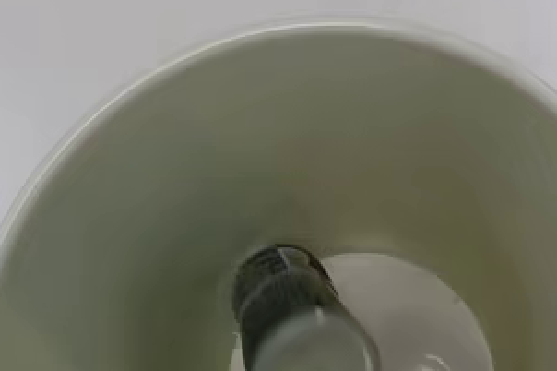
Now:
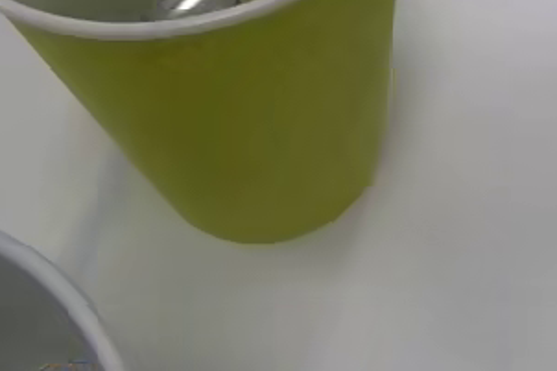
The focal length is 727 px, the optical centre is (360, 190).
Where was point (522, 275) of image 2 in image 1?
out of view
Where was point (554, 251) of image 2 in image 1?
out of view
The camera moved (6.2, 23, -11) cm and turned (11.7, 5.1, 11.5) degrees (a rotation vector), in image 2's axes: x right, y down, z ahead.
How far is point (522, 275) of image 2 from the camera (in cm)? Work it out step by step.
In image 1: out of view, so can't triangulate
Depth ≈ 43.8 cm
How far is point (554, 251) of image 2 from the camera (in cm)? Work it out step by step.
In image 1: out of view, so can't triangulate
Depth ≈ 44.5 cm
